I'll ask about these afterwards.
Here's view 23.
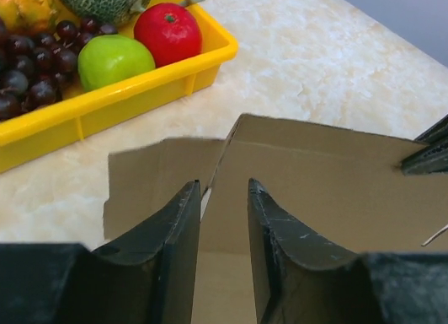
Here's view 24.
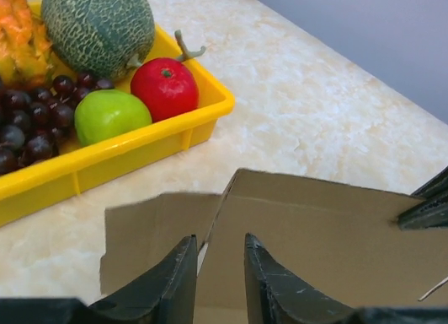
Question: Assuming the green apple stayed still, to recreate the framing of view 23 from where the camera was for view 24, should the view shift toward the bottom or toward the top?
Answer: Toward the bottom

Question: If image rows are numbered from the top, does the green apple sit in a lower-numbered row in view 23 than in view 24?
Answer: Yes

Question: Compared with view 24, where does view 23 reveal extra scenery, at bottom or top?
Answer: Bottom

